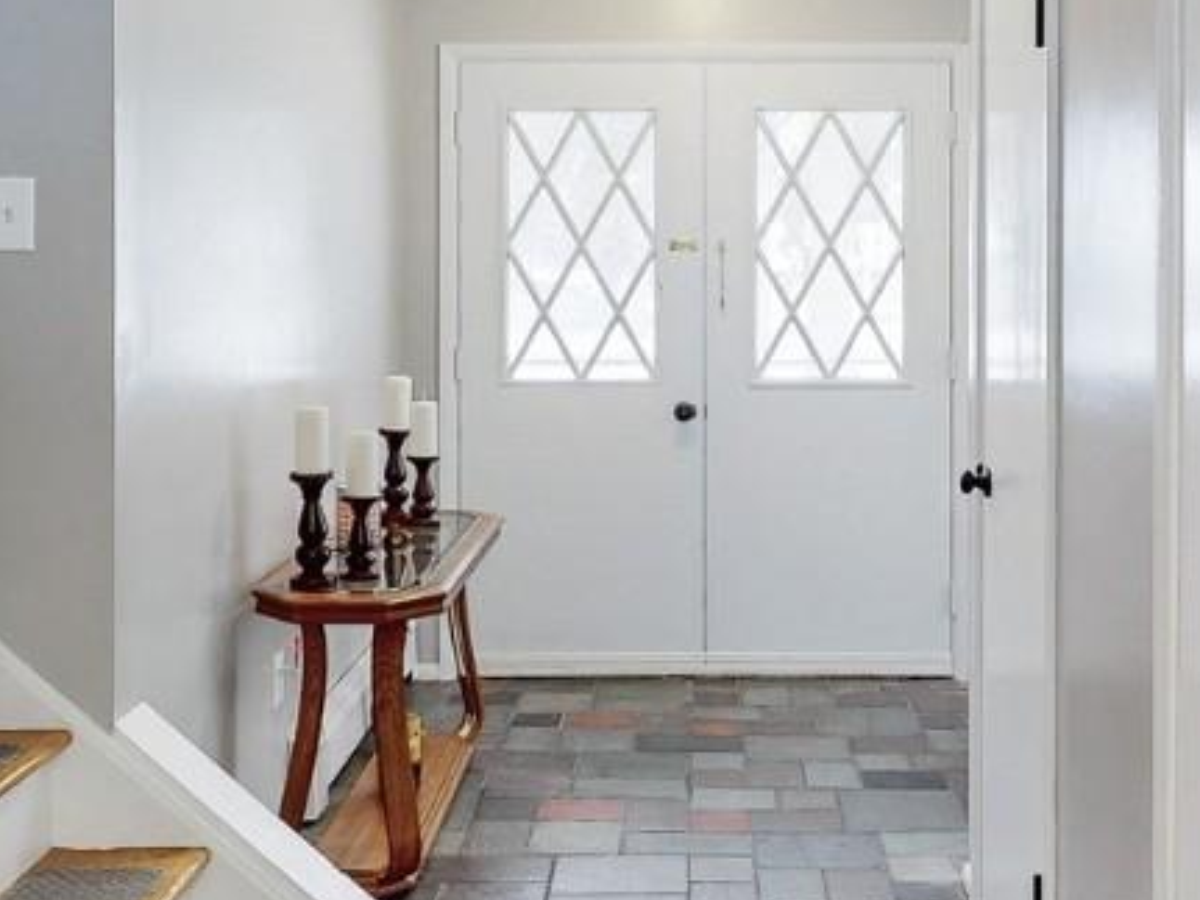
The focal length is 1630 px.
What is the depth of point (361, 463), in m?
3.62
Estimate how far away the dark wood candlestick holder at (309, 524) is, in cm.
339.1
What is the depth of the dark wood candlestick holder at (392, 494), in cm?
407.0
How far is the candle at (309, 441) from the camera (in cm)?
338.9
